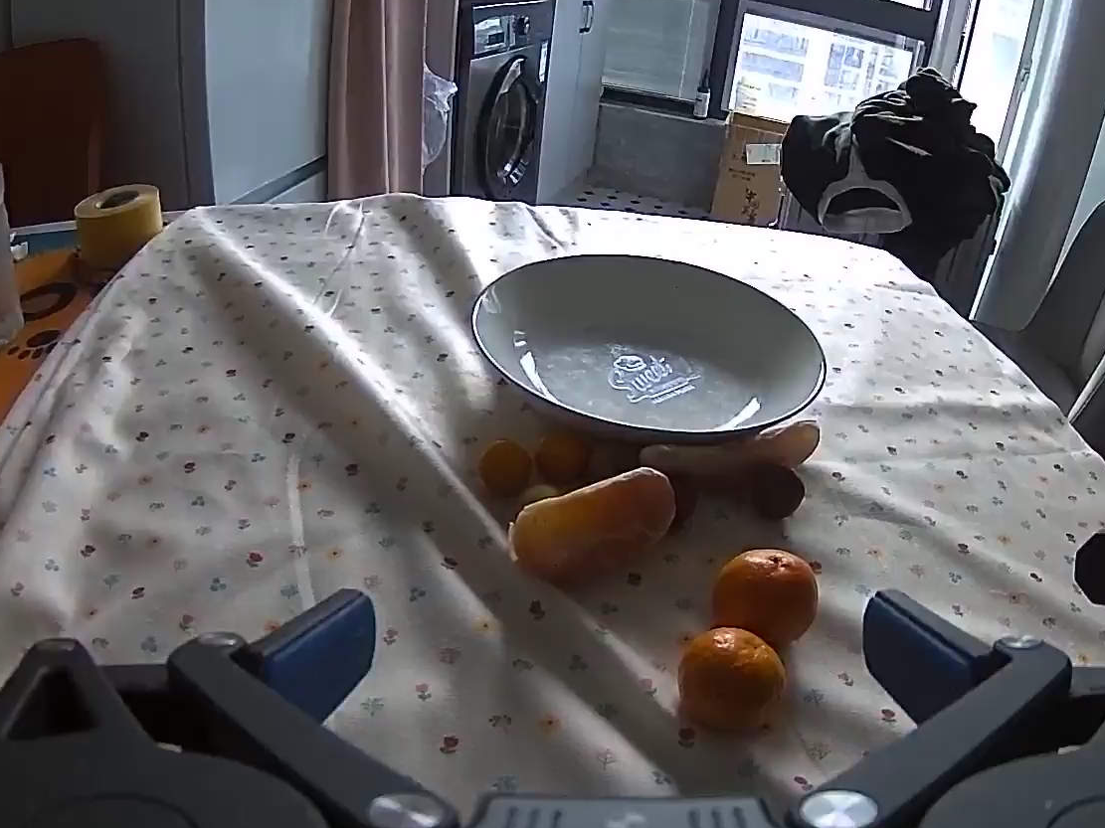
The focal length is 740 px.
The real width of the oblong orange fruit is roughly 0.04 metres.
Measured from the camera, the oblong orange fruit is 0.30 metres away.
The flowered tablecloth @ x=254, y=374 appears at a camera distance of 0.40 metres.
